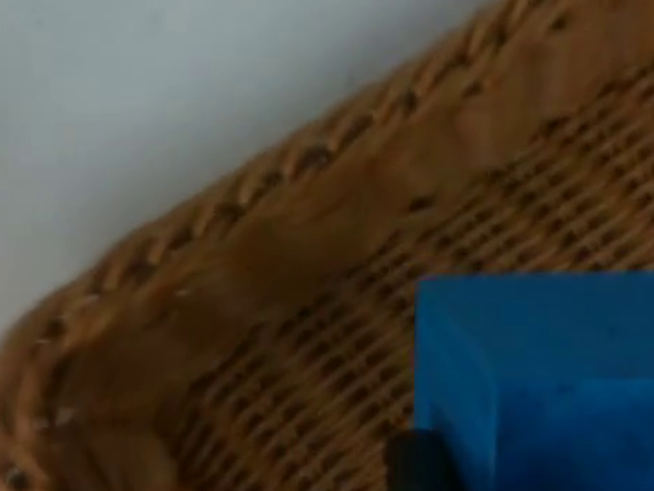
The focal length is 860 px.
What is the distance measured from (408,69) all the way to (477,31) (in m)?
0.02

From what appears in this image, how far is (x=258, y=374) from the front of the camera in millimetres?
231

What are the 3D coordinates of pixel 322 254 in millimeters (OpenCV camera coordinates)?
(-1, 2, 223)

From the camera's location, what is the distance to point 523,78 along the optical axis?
0.22 metres

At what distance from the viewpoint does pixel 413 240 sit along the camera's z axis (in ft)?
0.79

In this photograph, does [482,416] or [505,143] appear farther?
[505,143]

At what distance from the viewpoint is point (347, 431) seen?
0.23 m

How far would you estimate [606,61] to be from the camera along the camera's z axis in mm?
238

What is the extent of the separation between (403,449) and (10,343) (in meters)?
0.11

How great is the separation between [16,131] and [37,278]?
0.04 metres

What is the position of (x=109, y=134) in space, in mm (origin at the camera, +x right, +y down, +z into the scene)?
(-64, -33, 254)

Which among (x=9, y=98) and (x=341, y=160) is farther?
(x=9, y=98)

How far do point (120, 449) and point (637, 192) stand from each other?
154 millimetres

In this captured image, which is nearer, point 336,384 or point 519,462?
point 519,462

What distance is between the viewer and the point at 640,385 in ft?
0.28

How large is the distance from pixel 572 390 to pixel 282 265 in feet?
0.44

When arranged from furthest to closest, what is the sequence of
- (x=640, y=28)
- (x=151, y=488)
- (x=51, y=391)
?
(x=640, y=28) > (x=151, y=488) > (x=51, y=391)

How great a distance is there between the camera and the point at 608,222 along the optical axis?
24.3 centimetres

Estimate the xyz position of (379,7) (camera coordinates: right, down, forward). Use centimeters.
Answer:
(1.6, -7.2, 26.5)

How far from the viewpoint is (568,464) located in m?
0.09

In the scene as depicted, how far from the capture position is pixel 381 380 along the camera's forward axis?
9.13 inches

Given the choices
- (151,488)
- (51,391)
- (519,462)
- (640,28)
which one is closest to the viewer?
(519,462)

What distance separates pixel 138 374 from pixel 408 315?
0.07m
